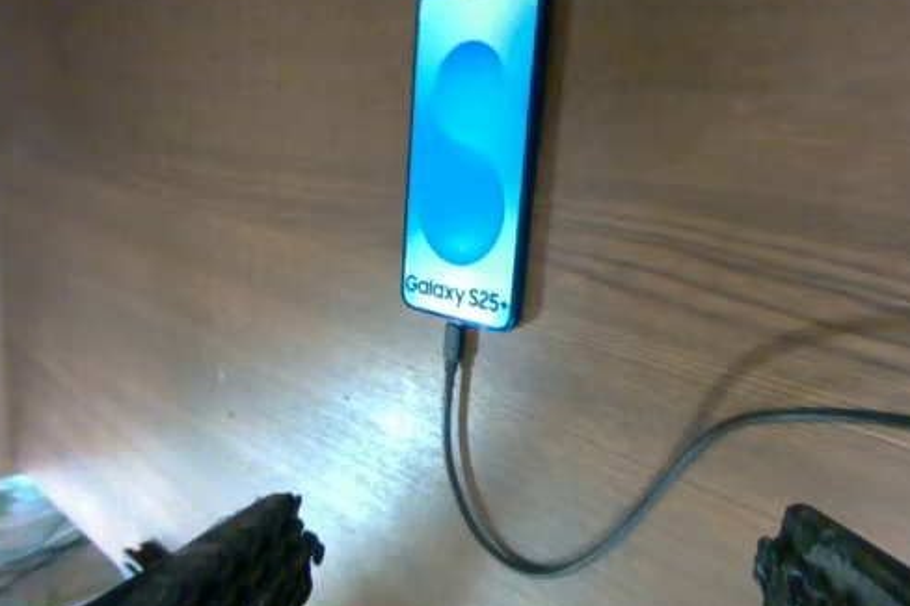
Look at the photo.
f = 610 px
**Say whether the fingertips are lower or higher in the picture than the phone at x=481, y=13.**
lower

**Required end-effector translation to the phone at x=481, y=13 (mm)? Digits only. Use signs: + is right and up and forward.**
-30, 80, 231

